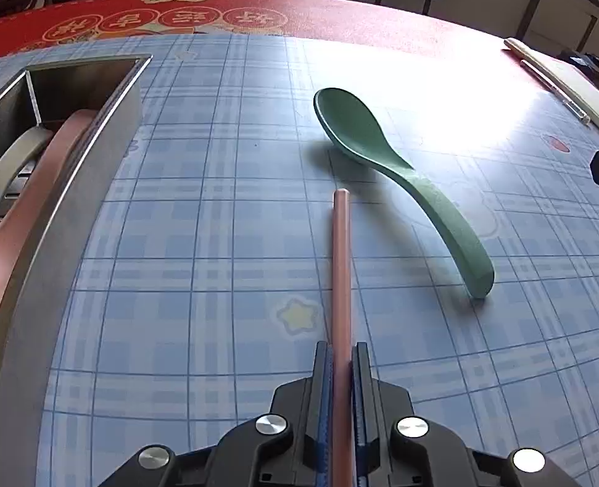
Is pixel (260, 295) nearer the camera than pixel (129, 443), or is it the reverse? Pixel (129, 443) is closer to the camera.
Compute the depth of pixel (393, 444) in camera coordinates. The camera is 7.1 cm from pixel (393, 444).
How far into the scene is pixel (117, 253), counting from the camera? Looks like 14.8 cm.
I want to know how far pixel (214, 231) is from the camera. Roughly 16.2 cm.
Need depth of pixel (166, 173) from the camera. 18.2 cm or so.
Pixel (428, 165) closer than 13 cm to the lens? no
